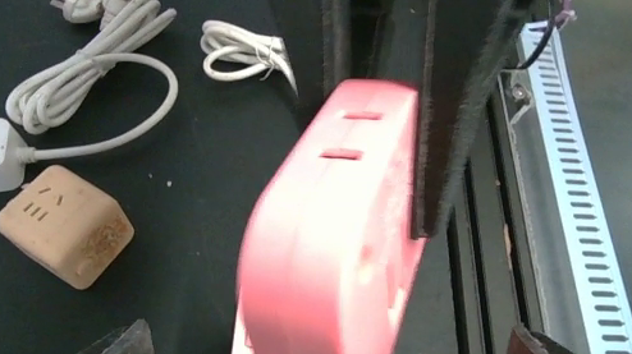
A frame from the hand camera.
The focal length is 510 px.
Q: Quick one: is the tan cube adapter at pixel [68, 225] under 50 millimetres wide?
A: no
